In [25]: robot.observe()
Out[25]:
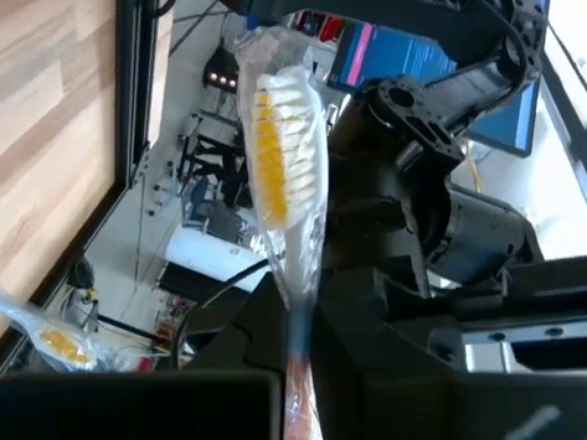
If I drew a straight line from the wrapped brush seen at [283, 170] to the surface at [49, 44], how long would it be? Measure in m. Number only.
0.330

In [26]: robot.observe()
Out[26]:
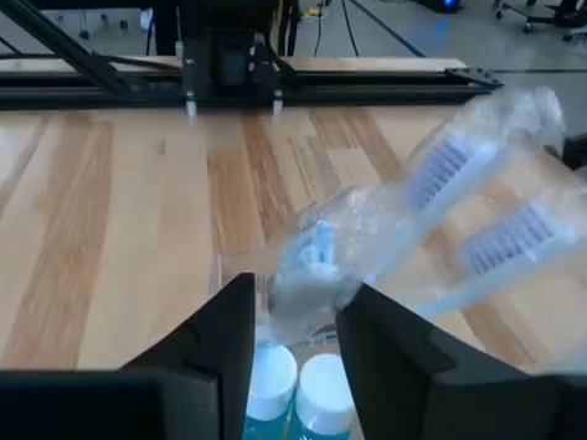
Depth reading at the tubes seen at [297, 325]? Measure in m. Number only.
0.104

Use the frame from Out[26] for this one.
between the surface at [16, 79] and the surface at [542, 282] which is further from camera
surface at [16, 79]

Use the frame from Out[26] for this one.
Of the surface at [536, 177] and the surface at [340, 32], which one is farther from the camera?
surface at [340, 32]

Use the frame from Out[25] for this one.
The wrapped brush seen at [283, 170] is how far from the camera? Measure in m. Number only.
0.087

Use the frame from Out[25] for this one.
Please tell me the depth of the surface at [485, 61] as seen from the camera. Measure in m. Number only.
0.389

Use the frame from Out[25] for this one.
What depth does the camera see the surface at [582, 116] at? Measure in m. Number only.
3.036

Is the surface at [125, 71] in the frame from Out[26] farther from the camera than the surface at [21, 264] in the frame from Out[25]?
yep

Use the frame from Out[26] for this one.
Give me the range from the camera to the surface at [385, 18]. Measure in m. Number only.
4.040

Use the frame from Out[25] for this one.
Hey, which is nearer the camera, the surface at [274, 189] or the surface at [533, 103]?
surface at [274, 189]

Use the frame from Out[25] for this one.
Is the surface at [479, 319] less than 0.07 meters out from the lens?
nope

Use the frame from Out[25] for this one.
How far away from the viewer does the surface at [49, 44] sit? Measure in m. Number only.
0.313

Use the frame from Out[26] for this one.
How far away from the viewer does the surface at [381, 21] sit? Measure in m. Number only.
3.916

